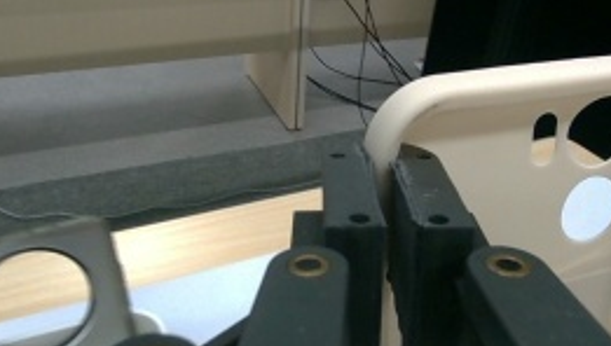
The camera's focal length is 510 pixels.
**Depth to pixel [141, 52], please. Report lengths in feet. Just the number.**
5.3

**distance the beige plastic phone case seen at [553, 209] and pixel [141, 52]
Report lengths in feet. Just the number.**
5.2

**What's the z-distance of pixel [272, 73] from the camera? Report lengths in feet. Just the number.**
6.5

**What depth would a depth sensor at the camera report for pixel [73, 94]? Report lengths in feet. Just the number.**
7.1

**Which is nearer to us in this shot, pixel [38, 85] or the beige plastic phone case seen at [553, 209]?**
beige plastic phone case seen at [553, 209]

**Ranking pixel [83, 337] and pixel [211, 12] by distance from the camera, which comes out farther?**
pixel [211, 12]

